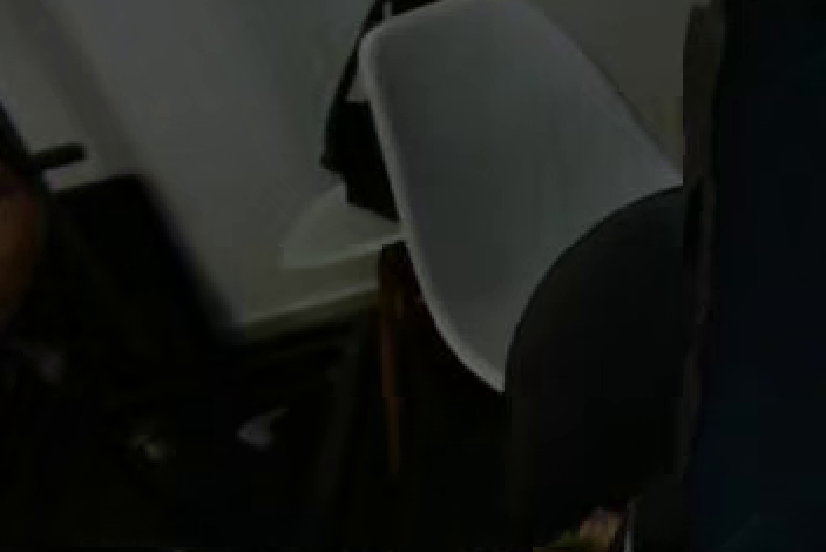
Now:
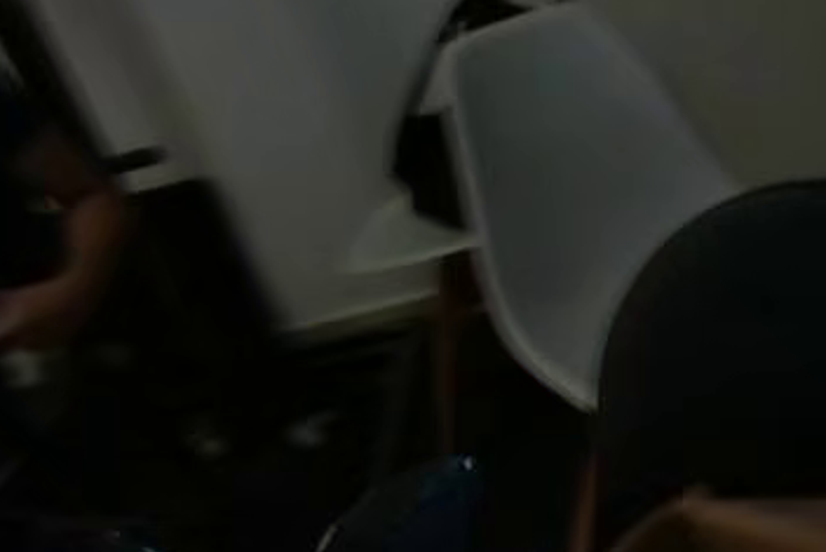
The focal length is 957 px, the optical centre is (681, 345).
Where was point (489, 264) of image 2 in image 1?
[417, 260]
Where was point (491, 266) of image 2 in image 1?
[419, 262]
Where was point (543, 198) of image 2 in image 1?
[474, 190]
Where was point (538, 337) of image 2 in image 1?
[473, 334]
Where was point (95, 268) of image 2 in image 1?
[9, 277]
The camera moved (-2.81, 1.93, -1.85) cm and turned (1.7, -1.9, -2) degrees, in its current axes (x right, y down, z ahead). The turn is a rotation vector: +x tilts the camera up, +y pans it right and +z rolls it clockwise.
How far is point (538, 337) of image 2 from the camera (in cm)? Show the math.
In image 1: (473, 334)
Lens distortion: small
Corrected for the turn = (473, 334) rotated by (-1.7, 1.9, 2) degrees = (506, 356)
Shift in x = 506 − 538 = -32 px
Pixels from centre = 506 − 681 = -175 px
Depth = (focal length × move right − pixels from centre × move ahead) ÷ shift = (957 × (-2.81) − (-175) × (-1.85)) ÷ (-32) = (-2689.17 − 323.75) ÷ (-32) = -3012.92 ÷ (-32) = 94.2 cm
